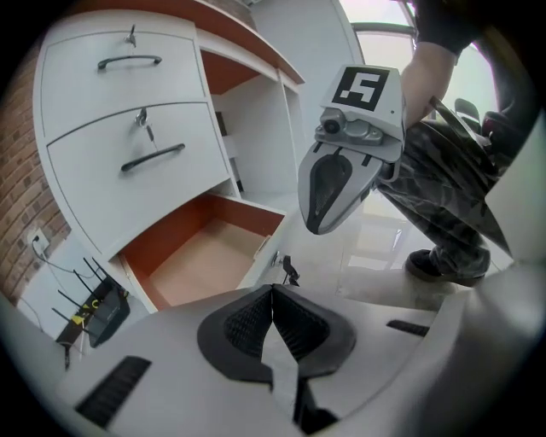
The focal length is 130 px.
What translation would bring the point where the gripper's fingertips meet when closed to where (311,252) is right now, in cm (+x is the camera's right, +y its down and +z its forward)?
(11.6, 5.3, 29.0)

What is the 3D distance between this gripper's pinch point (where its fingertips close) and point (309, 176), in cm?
12.1

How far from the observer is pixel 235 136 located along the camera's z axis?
0.788m

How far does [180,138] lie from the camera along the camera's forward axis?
7.46 inches

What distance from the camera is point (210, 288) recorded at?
249mm

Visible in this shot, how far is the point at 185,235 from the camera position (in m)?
0.332

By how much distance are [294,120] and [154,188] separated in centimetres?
101.2

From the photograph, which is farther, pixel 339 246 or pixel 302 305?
pixel 339 246

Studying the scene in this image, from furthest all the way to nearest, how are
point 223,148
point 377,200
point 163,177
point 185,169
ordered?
point 377,200 > point 223,148 > point 185,169 > point 163,177

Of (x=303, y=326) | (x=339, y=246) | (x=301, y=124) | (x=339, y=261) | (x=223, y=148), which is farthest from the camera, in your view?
(x=301, y=124)

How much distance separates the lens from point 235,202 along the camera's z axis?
33.5cm

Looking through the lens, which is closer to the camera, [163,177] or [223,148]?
[163,177]

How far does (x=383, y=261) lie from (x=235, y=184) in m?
0.479

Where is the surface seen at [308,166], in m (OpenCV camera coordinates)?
(0.045, -0.068, 0.155)

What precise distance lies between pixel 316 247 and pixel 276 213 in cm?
20.8

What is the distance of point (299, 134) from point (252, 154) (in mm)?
402

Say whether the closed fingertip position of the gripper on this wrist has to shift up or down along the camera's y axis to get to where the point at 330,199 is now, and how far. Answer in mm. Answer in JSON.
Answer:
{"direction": "up", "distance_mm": 75}

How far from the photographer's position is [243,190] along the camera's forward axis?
3.439ft

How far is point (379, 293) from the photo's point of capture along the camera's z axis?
241 millimetres

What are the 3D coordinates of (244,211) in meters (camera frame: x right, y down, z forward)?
(-0.077, -0.022, 0.338)

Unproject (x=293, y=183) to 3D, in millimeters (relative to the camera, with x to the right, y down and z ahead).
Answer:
(128, -235, 812)

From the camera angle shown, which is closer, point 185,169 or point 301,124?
point 185,169

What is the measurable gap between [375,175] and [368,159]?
0.066ft

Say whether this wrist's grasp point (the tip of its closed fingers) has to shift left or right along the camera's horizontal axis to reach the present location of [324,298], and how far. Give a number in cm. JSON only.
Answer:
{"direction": "right", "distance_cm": 2.4}

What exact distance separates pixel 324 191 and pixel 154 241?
38.2 cm

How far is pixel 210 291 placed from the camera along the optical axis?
0.243 meters

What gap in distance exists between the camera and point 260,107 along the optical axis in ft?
1.993
